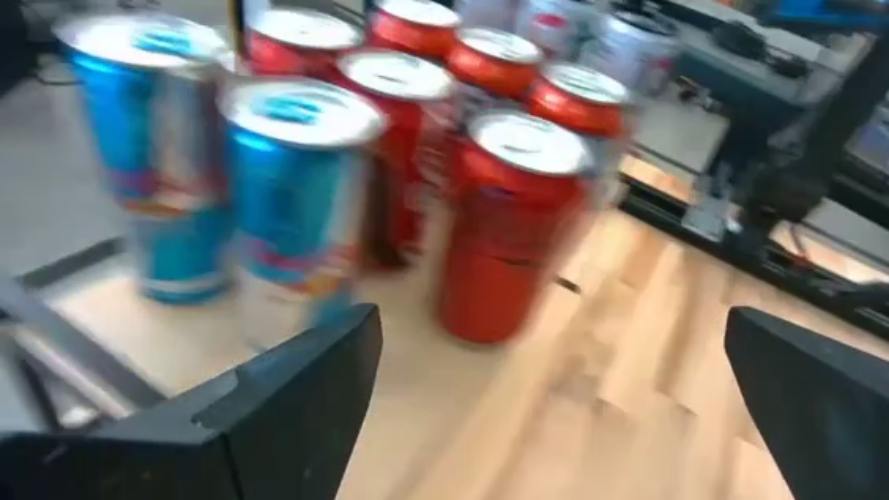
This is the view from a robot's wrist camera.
Question: Tell me how far the end effector's fingertips are from the blue can seen at <292, 186>.
Answer: 12.3 centimetres

Question: Tell me how far the end effector's fingertips are from the red can seen at <513, 226>.
Answer: 13.2 centimetres

